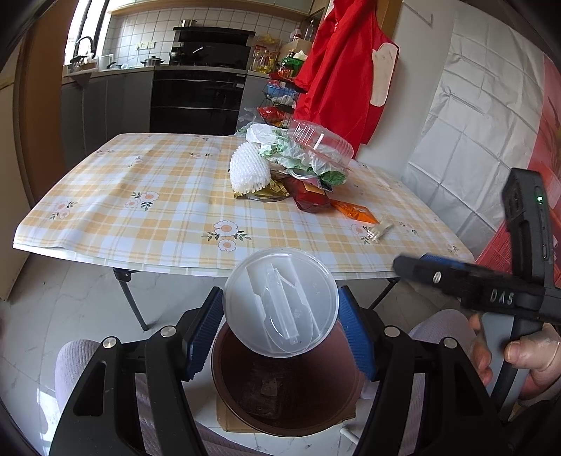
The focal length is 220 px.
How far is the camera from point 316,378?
417 mm

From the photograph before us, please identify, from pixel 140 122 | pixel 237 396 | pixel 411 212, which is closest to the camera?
pixel 237 396

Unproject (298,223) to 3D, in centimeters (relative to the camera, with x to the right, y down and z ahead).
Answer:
(3.5, -1.7, 39.7)

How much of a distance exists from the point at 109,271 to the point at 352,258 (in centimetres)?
91.9

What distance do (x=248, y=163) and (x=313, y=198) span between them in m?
0.137

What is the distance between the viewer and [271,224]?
1.244 ft

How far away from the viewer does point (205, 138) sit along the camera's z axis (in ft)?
2.157

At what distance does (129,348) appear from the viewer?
0.065 m

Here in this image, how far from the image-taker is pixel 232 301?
11.9 centimetres

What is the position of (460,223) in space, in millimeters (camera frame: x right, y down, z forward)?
(858, -44, 750)

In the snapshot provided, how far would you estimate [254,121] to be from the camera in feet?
4.764

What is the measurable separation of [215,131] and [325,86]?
63.05 inches

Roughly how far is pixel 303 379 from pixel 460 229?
3.076 feet

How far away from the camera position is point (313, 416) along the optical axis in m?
0.294

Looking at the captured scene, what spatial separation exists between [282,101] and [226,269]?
144.2 cm

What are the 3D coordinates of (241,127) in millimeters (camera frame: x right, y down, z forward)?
(-301, -839, 1562)

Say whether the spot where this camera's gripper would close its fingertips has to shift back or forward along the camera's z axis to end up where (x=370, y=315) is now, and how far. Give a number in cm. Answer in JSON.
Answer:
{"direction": "back", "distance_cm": 4.2}

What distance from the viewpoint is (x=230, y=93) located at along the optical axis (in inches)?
67.07

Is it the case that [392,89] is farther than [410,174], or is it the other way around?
[410,174]

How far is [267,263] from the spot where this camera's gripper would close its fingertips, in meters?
0.017

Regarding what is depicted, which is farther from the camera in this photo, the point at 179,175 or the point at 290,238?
the point at 179,175

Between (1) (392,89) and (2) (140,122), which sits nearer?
(1) (392,89)

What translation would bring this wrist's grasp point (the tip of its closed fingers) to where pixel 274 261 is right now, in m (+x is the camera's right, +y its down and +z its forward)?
(-0.003, -0.017, 0.004)

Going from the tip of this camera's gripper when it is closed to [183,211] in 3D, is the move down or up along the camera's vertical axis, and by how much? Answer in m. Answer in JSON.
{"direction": "up", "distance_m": 0.071}

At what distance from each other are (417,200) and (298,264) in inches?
32.20

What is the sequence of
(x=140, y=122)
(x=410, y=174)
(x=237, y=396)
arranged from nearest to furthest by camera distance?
(x=237, y=396)
(x=410, y=174)
(x=140, y=122)

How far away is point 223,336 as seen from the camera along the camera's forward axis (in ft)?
1.001
